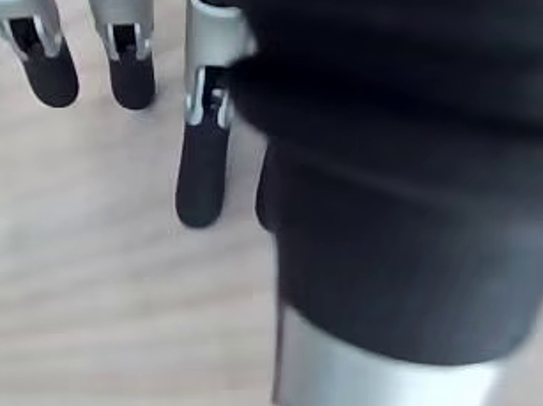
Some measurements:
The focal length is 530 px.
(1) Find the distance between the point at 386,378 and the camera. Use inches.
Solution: 2.9 inches
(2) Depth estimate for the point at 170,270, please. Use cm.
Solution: 20.6 centimeters
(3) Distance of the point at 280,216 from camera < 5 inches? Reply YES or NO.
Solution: YES
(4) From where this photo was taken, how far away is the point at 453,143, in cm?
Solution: 5.3 centimeters
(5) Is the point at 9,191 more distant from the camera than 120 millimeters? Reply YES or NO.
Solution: YES
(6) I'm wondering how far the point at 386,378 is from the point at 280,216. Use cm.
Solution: 2.6 centimeters
